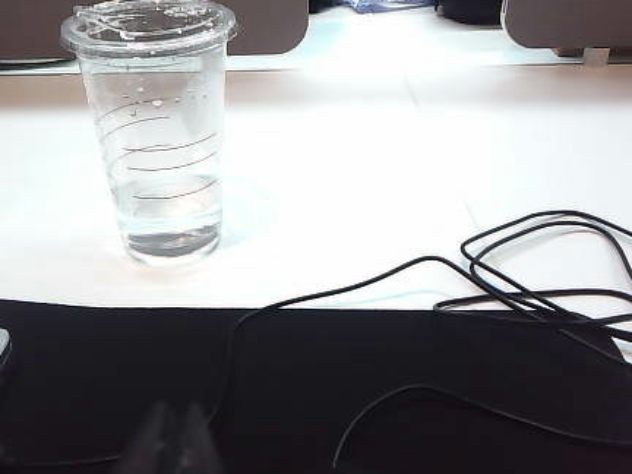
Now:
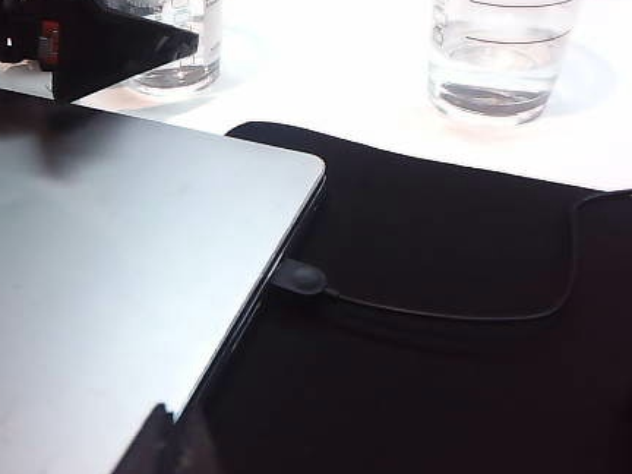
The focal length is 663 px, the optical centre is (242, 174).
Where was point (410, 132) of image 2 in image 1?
[107, 284]
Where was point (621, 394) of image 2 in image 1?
out of view
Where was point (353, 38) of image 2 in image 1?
[61, 201]
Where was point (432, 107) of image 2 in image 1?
[128, 257]
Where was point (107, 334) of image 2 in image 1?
out of view
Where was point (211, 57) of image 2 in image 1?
out of view
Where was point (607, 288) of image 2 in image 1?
[255, 397]
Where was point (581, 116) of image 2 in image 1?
[249, 245]
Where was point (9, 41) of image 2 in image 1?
out of view
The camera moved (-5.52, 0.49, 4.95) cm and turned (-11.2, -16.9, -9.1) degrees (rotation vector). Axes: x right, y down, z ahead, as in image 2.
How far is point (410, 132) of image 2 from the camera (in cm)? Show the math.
Match in image 1: (107, 284)
Lens distortion: small
Without the rotation = (107, 284) rotated by (11.2, 16.9, 9.1) degrees = (300, 146)
Parallax in x = 300 - 410 = -110 px
Pixels from centre = 300 - 242 = 58 px
Depth = (focal length · move right - pixels from centre · move ahead) / parallax = (663 · (-5.52) - 58 · 4.95) / (-110) = (-3659.76 - 287.1) / (-110) = -3946.86 / (-110) = 35.9 cm
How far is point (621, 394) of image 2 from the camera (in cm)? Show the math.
Match in image 1: out of view, so can't triangulate
Depth ≈ 22.0 cm
